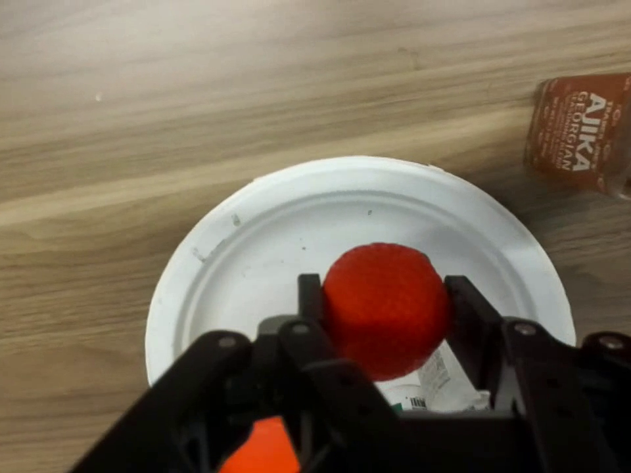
I want to know how far the orange plushie at [387, 332] is from the camera. (Unit: m) Format: JSON
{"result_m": 0.147}
In terms of distance to the camera, which is greater: pixel [269, 385] or pixel [281, 181]? Format: JSON
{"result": "pixel [281, 181]"}
How far from the camera would you say pixel [183, 81] is (m)? Format: JSON
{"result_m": 0.229}
between pixel [54, 444] and pixel [162, 152] which is further from camera
Format: JSON
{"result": "pixel [54, 444]"}
how far pixel [68, 214] from the orange plushie at [387, 332]
(Unit: m) Format: JSON
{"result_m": 0.187}
I'd like the distance from the camera to pixel [102, 294]. (Unit: m) Format: JSON
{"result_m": 0.261}
